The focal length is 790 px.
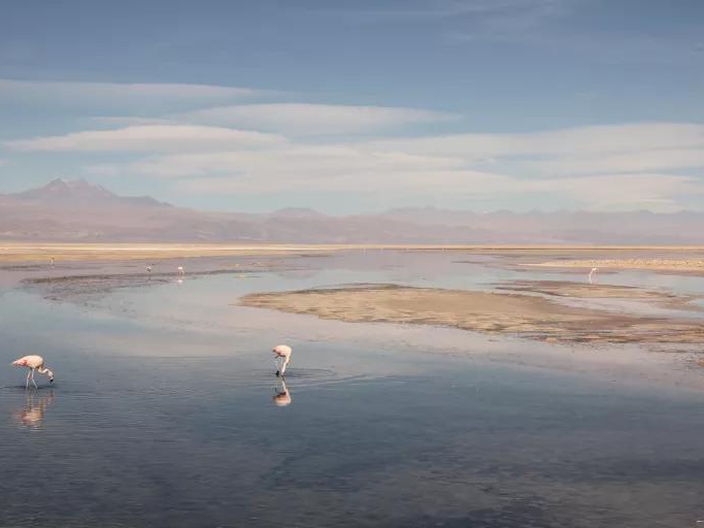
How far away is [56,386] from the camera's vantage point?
20789 millimetres

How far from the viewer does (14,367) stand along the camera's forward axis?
23483mm

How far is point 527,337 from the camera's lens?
31219 mm

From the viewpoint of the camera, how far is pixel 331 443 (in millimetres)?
15410

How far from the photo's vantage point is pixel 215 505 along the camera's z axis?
1190 centimetres

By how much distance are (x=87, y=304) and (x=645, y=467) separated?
3542 cm

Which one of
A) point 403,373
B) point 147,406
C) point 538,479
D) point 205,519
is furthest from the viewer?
point 403,373

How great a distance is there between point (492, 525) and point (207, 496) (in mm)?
4359

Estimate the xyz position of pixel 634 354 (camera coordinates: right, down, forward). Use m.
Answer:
(9.55, 3.05, 26.84)

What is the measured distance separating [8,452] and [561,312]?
3101 centimetres

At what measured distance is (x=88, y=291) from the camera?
53.2 metres

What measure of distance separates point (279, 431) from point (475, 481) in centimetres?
461

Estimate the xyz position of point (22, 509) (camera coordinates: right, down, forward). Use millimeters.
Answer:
(-4829, 3600, 11525)

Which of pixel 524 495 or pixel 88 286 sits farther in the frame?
pixel 88 286

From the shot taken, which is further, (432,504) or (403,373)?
(403,373)

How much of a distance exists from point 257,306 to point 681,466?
1233 inches

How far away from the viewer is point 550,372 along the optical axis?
23.4 m

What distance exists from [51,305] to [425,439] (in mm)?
32208

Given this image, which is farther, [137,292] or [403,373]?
[137,292]

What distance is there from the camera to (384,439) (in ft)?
52.1

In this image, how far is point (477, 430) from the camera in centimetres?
1667

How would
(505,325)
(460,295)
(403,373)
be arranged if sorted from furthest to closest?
(460,295)
(505,325)
(403,373)

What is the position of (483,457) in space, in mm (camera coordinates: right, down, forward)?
(2446, 3585, 14692)
